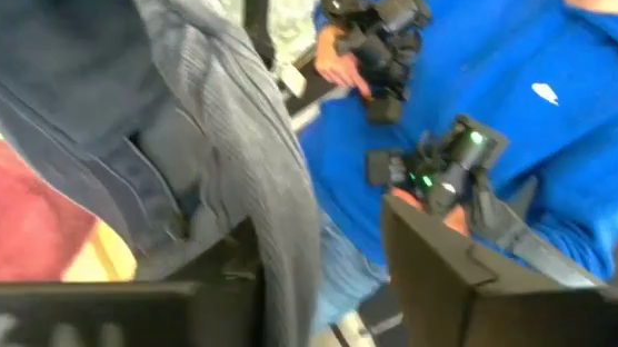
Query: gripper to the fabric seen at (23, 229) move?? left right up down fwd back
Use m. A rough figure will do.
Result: 0.23 m left, then 0.09 m down, then 0.14 m forward
